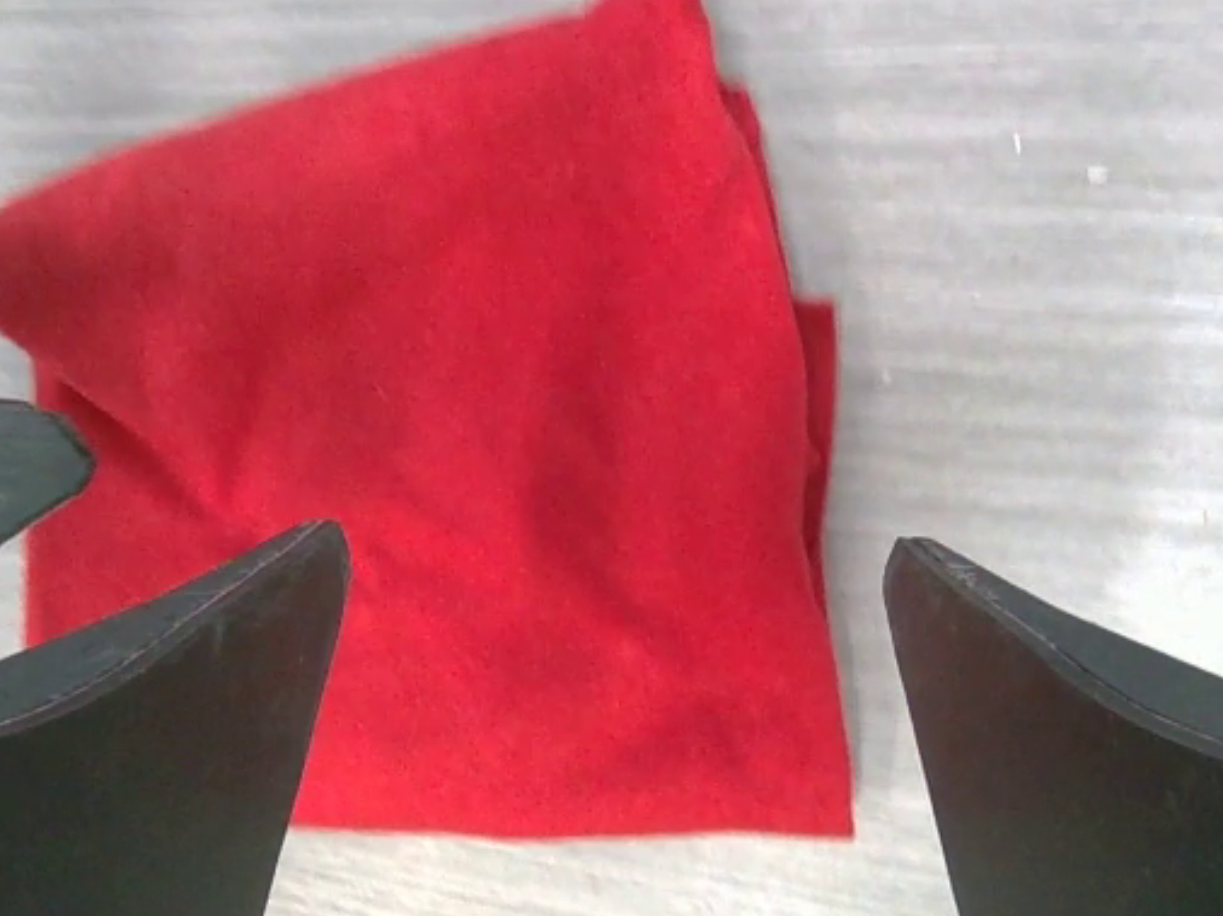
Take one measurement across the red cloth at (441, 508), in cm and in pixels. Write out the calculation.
Real span ≈ 21.7 cm
Opposite edges: (290, 97), (561, 834)
Apparent span = √((561 − 290)² + (834 − 97)²) = 785 px
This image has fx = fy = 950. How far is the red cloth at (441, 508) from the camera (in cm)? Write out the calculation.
Distance = focal length × real span ÷ apparent span = 950 × 21.7 ÷ 785 = 26.3 cm
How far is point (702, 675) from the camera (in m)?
0.240
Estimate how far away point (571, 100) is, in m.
0.238
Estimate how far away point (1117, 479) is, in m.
0.243
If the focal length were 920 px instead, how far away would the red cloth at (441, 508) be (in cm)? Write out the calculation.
Distance = focal length × real span ÷ apparent span = 920 × 21.7 ÷ 785 = 25.4 cm
